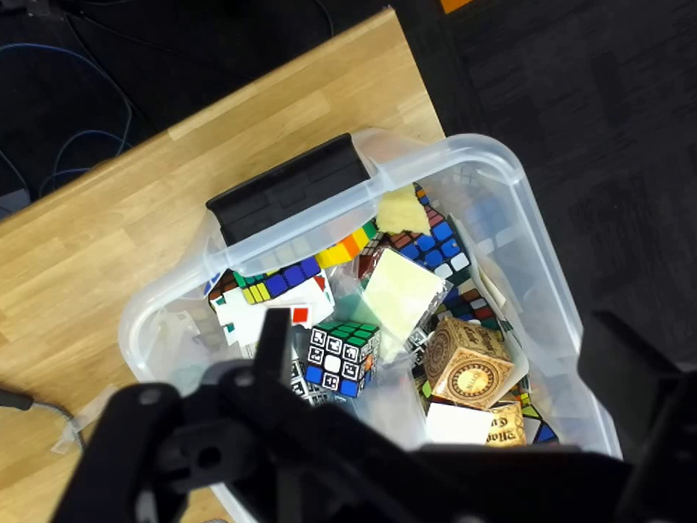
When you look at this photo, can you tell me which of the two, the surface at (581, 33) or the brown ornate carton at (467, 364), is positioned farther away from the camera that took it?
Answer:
the surface at (581, 33)
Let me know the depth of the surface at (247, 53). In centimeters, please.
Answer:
125.1 cm
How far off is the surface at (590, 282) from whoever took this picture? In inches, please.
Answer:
62.4 in
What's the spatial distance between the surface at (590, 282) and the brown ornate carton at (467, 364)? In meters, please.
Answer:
1.193 m
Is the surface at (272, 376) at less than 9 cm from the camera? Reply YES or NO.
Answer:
NO
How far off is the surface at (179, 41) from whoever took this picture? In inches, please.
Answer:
48.0 in
